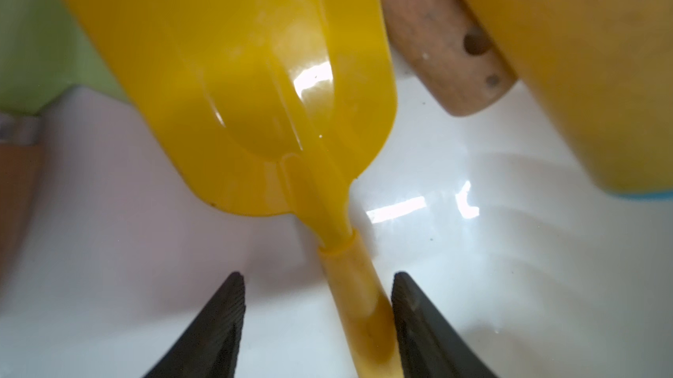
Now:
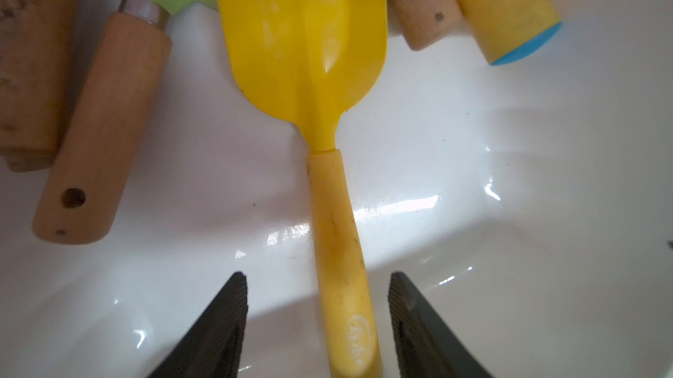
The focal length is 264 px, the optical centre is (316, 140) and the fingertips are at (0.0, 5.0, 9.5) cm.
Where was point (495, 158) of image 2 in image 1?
[496, 260]
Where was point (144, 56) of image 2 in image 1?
out of view
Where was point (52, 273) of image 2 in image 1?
out of view
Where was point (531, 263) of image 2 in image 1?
out of view
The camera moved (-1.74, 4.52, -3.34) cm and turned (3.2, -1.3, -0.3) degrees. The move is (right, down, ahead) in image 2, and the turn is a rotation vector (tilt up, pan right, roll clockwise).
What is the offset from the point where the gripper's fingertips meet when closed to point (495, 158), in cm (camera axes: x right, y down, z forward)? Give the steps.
In image 1: (496, 260)
Lens distortion: small
With the camera's turn undone = (496, 260) rotated by (-3.2, 1.3, 0.3) degrees = (509, 281)
Disparity in y = 281 − 158 = 123 px
Pixels from centre = 281 − 140 = 141 px
Depth = (focal length × move down − pixels from centre × move ahead) ÷ disparity = (264 × 4.52 − 141 × (-3.34)) ÷ 123 = (1193.28 − (-470.94)) ÷ 123 = 1664.22 ÷ 123 = 13.5 cm
Right of the camera = (x − centre x) × depth ÷ focal length = (495 − 316) × 13.5 ÷ 264 = 9.2 cm
Down from the camera = (y − centre y) × depth ÷ focal length = (158 − 140) × 13.5 ÷ 264 = 0.9 cm
Offset = (right, down, depth) − fingertips = (9.2, 0.9, 13.5) − (0.0, 5.0, 9.5) = (9.2, -4.1, 4.0) cm
Is that point where the fingertips would close? no
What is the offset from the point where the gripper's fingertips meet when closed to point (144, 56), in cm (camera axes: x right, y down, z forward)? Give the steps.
In image 1: out of view, so can't triangulate
Depth ≈ 9.9 cm
Right of the camera ≈ -6.5 cm
Down from the camera ≈ -3.0 cm
Offset = (right, down, depth) − fingertips = (-6.5, -3.0, 9.9) − (0.0, 5.0, 9.5) = (-6.5, -8.0, 0.4) cm
Is that point where the fingertips would close? no
